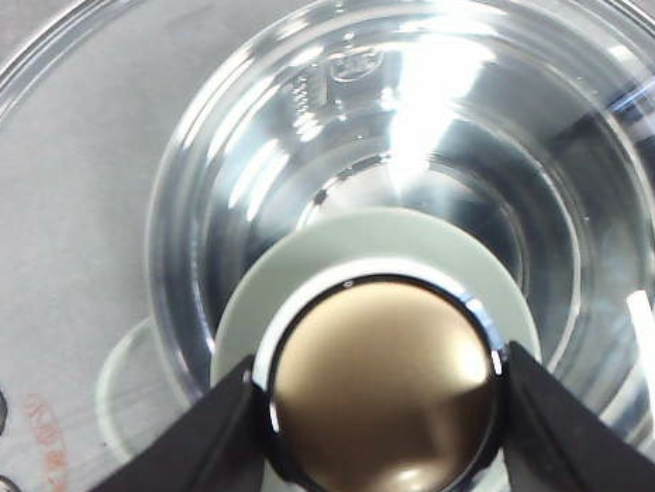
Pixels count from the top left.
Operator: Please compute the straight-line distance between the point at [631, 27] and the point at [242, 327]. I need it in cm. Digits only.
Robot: 13.1
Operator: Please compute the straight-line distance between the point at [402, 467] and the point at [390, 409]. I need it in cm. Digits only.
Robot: 1.0
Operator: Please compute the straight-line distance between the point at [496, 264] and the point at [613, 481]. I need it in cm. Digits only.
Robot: 6.0
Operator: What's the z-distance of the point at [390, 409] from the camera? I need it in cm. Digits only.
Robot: 10.9
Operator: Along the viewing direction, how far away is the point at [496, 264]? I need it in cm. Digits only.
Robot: 13.2
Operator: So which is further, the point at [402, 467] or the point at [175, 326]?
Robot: point at [175, 326]
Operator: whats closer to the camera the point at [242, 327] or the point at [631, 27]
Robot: point at [242, 327]
